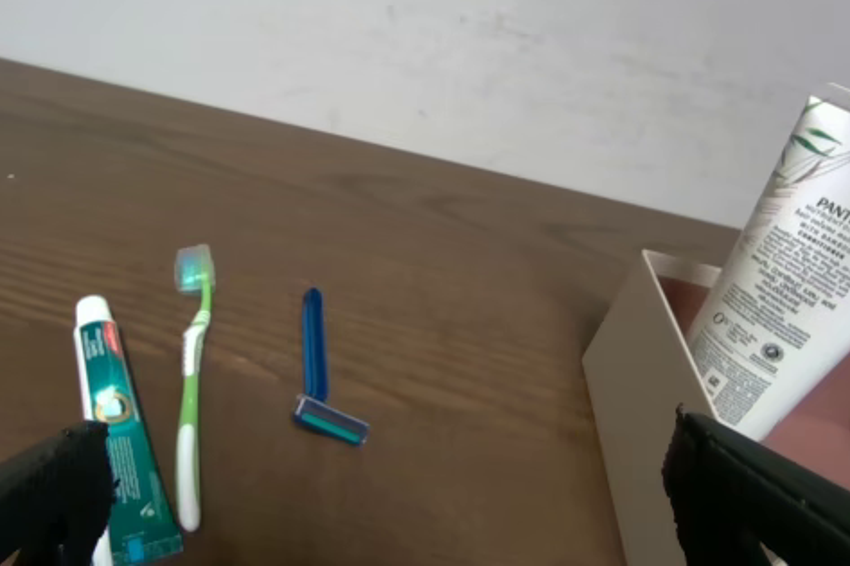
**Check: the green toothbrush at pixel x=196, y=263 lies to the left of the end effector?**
Yes

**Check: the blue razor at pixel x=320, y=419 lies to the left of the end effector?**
Yes

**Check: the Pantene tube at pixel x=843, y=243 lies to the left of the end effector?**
No

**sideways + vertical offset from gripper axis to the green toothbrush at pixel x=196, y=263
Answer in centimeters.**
Move 11.6 centimeters left and 10.2 centimeters down.

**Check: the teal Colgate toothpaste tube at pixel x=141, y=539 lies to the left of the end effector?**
Yes

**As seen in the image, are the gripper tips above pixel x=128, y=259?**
No.

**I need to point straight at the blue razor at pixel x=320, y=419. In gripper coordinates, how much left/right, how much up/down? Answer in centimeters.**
Move 2.9 centimeters left and 13.9 centimeters down.

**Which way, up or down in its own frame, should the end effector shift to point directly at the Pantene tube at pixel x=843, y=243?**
It's down in the gripper's frame.

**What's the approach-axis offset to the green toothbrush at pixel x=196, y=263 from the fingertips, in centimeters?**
25.6 centimeters more.

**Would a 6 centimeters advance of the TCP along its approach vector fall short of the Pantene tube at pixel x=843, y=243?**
Yes

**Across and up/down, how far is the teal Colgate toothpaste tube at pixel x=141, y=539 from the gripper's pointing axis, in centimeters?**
You'd move 9.4 centimeters left and 13.5 centimeters down.

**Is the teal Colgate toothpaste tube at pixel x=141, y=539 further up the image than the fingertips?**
No.

